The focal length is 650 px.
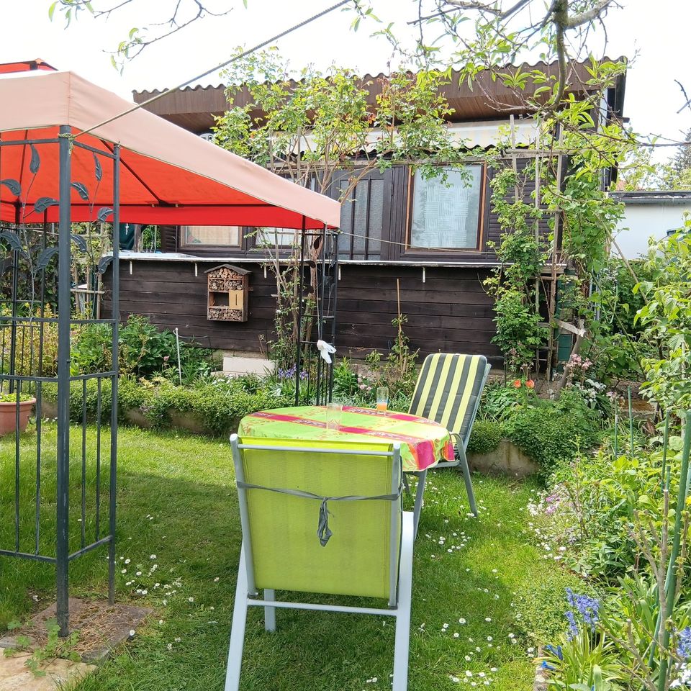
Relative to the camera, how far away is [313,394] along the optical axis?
6.64 m

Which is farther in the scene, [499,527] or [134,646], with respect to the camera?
[499,527]

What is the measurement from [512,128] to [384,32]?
502 centimetres

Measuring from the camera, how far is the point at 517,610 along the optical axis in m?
2.93

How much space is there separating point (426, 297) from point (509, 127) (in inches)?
85.1

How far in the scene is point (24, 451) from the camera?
17.8 feet

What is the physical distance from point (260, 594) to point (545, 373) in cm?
461

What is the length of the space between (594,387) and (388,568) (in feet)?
15.5

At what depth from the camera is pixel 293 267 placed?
7648mm

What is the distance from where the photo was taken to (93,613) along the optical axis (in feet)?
9.32

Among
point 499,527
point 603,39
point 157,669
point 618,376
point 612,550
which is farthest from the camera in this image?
point 618,376

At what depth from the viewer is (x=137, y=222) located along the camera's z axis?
5.36 m

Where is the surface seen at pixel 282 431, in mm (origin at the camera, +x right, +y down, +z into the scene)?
(-320, 437, 3297)

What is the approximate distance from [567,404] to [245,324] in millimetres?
4119

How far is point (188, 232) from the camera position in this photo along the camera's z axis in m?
9.02

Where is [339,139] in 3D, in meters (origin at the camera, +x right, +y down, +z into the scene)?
(-0.07, -2.30, 7.25)

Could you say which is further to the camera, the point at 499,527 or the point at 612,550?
the point at 499,527

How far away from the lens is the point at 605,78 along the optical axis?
3623 mm

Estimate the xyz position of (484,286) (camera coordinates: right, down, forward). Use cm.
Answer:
(151, -64, 707)

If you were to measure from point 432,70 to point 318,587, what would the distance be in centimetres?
205

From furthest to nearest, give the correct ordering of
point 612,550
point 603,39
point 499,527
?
point 499,527 > point 612,550 > point 603,39

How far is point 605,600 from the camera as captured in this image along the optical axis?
2701mm

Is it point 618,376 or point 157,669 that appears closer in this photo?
point 157,669
